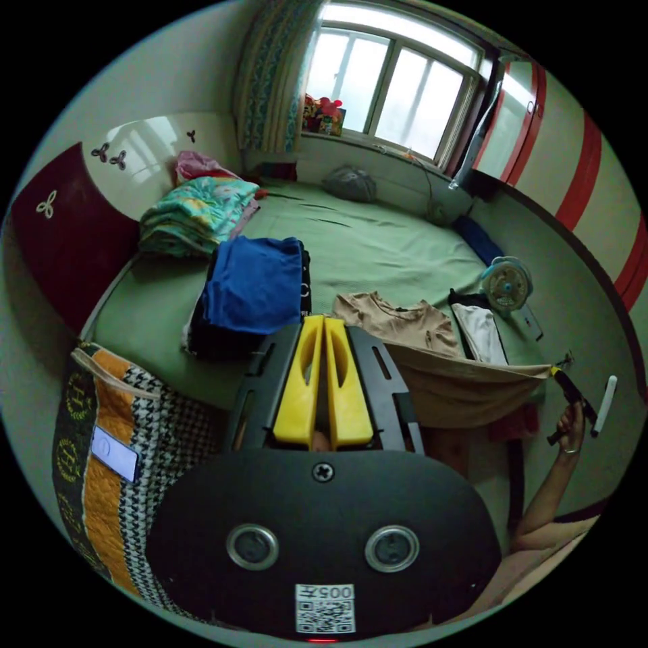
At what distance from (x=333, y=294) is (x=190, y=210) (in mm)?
777

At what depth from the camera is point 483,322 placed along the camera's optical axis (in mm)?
847

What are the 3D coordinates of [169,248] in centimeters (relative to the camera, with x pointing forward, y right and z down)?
(65.8, -73.2, -37.7)

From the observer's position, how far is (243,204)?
95.1 cm

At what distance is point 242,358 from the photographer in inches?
20.30

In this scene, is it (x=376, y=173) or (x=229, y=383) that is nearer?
(x=229, y=383)

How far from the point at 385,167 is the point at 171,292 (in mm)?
2286

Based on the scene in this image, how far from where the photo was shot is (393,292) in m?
0.919

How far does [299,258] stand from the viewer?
681 mm

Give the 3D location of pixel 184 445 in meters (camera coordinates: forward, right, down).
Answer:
(0.549, -0.575, 0.475)

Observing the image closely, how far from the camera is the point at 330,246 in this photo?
1.036 meters

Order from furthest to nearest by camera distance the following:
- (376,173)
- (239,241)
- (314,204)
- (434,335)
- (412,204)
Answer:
1. (412,204)
2. (376,173)
3. (314,204)
4. (434,335)
5. (239,241)

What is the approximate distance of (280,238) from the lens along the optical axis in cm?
101.2

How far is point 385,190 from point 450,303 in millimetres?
1677

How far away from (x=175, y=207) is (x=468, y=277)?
1.898 metres

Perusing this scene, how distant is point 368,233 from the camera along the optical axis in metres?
1.269

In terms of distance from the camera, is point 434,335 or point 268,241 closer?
point 268,241

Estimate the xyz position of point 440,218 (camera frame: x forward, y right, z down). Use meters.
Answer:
(1.828, 1.390, -1.342)

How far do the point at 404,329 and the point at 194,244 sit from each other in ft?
3.395

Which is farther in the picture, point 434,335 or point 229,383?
point 434,335

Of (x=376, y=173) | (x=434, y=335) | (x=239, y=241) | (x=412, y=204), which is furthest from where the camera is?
(x=412, y=204)

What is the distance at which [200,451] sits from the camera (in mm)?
624

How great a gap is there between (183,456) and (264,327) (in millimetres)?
645
